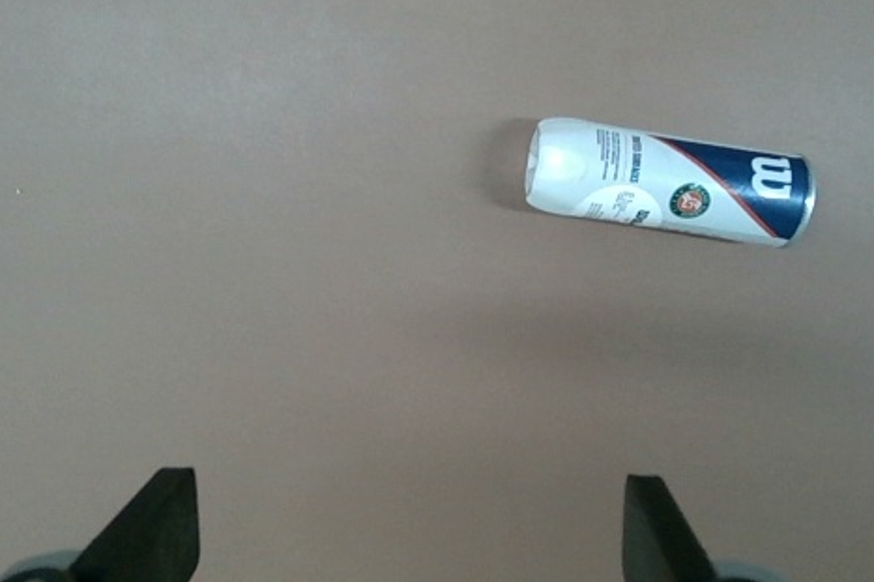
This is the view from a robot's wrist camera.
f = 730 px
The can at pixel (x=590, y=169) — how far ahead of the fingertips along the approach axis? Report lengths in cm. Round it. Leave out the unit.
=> 39
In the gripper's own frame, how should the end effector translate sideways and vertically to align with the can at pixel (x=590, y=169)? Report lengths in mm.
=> right 109; up 83
